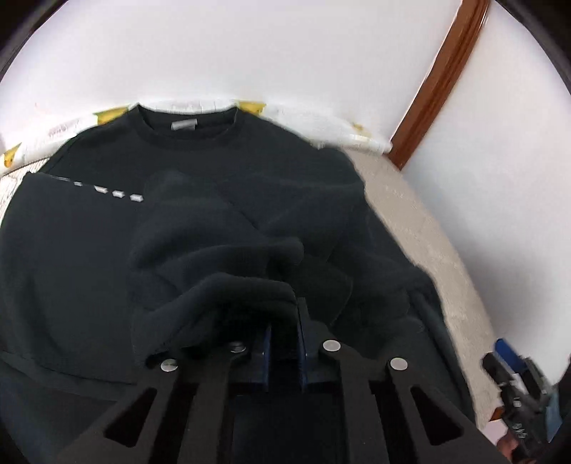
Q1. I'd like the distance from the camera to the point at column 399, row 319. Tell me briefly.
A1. Around 177mm.

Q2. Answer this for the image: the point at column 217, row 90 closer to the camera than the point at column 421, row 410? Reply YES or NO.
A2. NO

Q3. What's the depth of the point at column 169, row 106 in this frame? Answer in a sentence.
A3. The camera is 274mm from the point at column 169, row 106.

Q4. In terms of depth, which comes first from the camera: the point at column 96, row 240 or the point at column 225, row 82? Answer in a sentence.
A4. The point at column 96, row 240 is closest.

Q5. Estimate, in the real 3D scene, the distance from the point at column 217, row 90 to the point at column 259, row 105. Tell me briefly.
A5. 83mm

